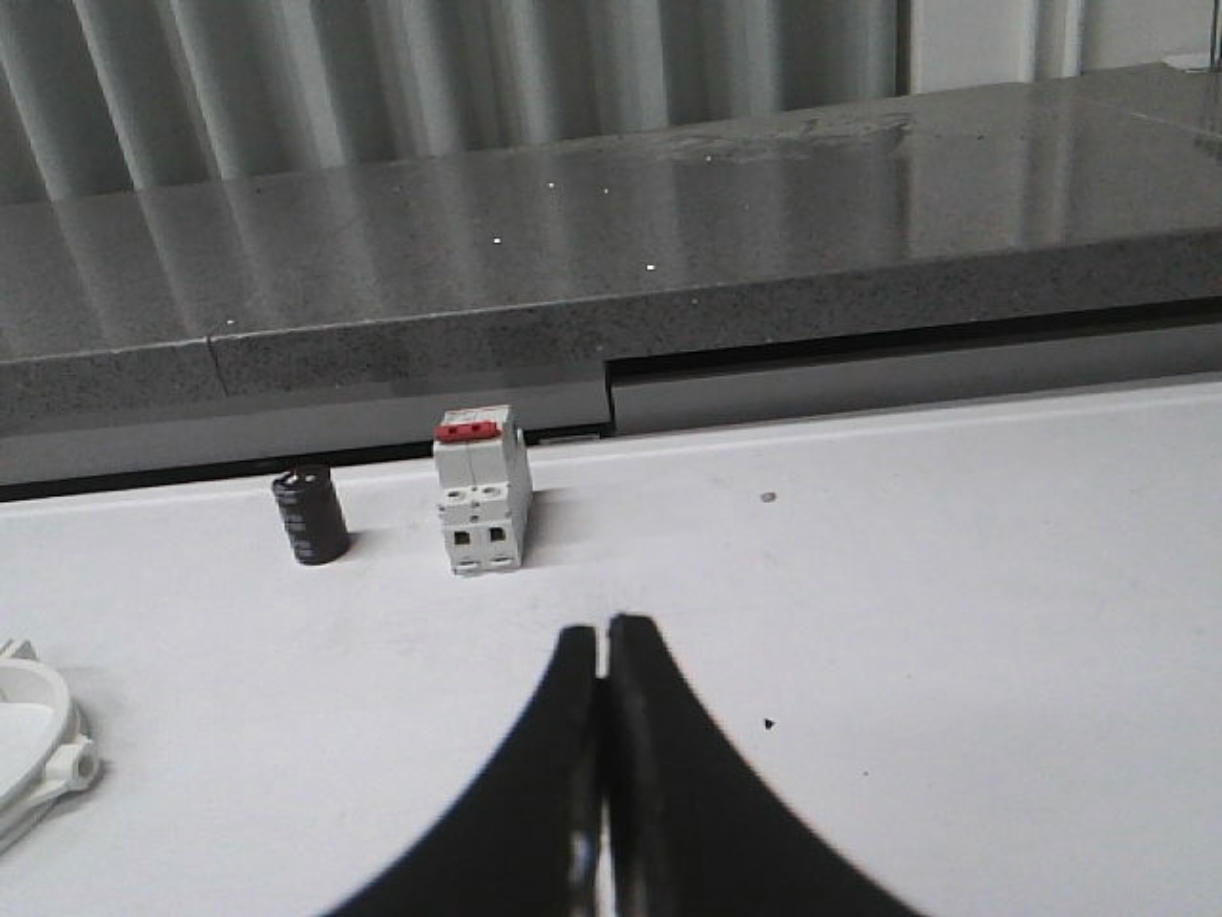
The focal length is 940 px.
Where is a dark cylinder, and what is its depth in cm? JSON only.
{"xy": [302, 491], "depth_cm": 48.3}
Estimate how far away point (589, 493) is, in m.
0.54
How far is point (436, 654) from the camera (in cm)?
42.5
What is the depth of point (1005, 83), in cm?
101.9
